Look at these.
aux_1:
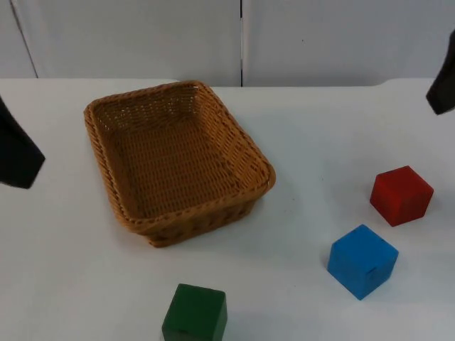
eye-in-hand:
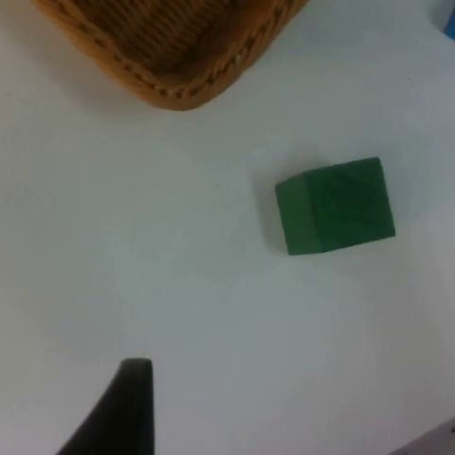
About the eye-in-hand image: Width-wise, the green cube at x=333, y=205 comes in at 2.6 in.
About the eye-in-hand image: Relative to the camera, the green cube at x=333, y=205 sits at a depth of 13.3 in.
